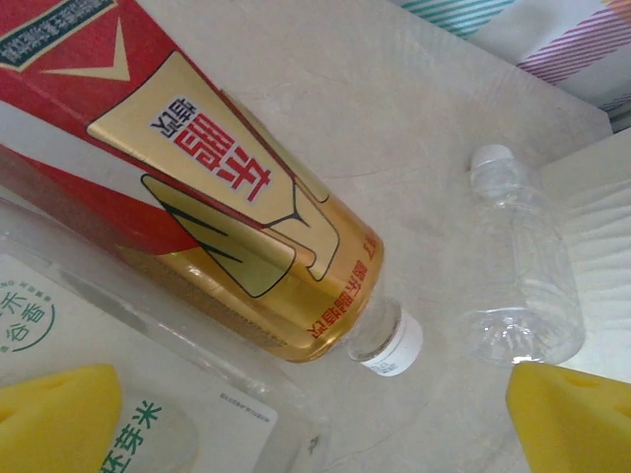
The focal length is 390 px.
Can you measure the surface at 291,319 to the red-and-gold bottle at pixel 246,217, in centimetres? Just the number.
3.8
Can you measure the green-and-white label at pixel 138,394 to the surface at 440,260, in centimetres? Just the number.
20.6
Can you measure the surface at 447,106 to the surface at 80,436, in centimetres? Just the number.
31.4
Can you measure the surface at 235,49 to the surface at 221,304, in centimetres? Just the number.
15.0
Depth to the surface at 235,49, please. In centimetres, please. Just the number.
20.9
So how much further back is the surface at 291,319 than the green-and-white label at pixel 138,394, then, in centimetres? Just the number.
3.0
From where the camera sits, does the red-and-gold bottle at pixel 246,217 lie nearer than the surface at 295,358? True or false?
True.
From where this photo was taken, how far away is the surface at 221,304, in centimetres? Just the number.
12.4
